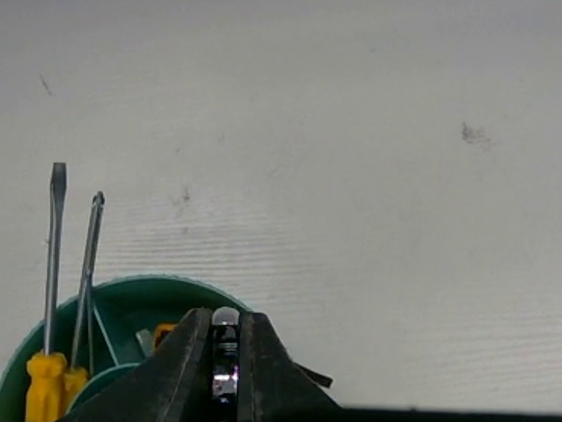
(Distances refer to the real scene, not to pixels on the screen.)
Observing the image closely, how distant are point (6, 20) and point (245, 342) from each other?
412 mm

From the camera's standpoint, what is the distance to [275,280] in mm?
373

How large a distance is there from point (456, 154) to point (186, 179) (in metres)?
0.179

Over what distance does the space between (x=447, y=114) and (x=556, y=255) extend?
4.52 inches

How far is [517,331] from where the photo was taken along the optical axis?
0.363m

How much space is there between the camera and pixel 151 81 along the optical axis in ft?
1.372

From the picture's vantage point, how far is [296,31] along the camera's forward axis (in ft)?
1.412

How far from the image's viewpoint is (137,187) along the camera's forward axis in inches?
15.48

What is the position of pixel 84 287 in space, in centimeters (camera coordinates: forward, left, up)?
(26.9, 9.2, -3.6)

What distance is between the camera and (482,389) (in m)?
0.352

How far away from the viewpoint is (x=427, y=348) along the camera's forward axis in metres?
0.360

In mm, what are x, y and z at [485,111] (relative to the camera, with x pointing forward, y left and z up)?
(410, -136, 66)

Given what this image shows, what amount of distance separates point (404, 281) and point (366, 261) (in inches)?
1.03

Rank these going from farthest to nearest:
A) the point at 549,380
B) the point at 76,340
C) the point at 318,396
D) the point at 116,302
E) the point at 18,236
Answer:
the point at 18,236
the point at 549,380
the point at 116,302
the point at 76,340
the point at 318,396

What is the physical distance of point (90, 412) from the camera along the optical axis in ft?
0.263

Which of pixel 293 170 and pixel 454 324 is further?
pixel 293 170

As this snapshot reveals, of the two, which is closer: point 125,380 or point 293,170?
point 125,380
